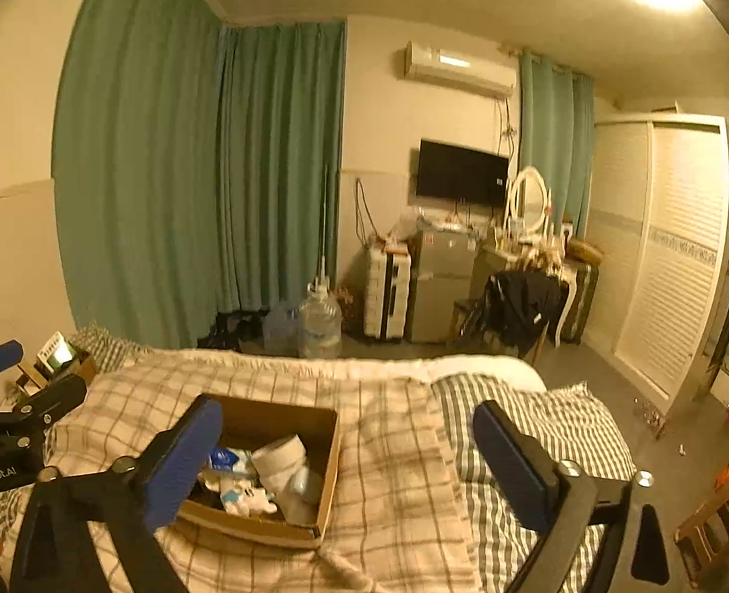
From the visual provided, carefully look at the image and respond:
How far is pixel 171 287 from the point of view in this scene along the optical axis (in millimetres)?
1521

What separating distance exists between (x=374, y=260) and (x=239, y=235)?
1.102m

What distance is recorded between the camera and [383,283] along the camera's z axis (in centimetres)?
201.9

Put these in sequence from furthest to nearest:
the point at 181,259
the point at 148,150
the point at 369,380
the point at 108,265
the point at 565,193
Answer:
the point at 565,193
the point at 181,259
the point at 148,150
the point at 108,265
the point at 369,380

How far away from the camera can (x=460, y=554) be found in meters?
0.260

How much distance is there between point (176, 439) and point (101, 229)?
1.288m

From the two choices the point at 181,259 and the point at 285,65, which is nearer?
the point at 181,259

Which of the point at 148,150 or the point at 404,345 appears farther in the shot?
the point at 404,345

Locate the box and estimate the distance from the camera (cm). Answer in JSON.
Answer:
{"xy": [330, 457], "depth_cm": 35.8}

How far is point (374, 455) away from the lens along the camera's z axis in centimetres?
43.9

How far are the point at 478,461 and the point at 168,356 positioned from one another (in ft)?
2.366

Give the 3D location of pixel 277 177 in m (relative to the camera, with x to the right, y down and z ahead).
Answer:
(-0.643, -0.902, 2.181)

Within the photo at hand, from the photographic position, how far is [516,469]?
2.89 inches

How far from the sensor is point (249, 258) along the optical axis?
7.692 ft

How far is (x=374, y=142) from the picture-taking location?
83.64 inches

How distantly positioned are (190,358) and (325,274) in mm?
1702

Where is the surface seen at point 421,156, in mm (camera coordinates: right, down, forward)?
(426, -1023, 2102)

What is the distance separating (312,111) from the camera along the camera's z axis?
2.037 metres

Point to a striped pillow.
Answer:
(525, 426)
